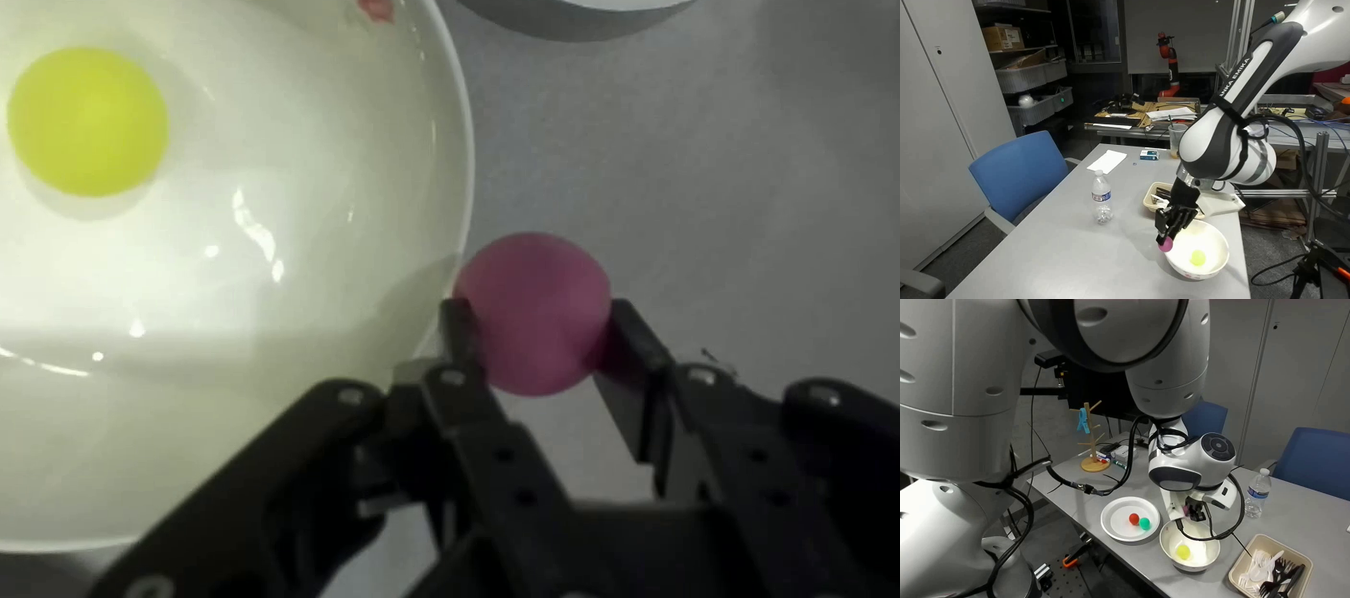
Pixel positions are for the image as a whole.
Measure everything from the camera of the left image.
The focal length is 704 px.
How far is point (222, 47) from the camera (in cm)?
20.9
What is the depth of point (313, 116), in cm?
22.0
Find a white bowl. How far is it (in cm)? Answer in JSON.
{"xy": [323, 149], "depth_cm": 22.4}
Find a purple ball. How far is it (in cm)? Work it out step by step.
Location: (533, 271)
Endpoints: (515, 393), (538, 232)
Size in the image = √((538 − 515)² + (393 − 232)²) = 163 px
True size ≈ 3.9 cm
Depth = focal length × true size / size in the image = 704 × 3.9 / 163 = 16.8 cm
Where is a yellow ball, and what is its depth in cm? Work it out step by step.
Location: (86, 121)
Endpoints: (88, 47), (88, 197)
Size in the image = 197 − 47 = 150 px
True size ≈ 3.8 cm
Depth = focal length × true size / size in the image = 704 × 3.8 / 150 = 17.8 cm
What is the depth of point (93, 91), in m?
0.17
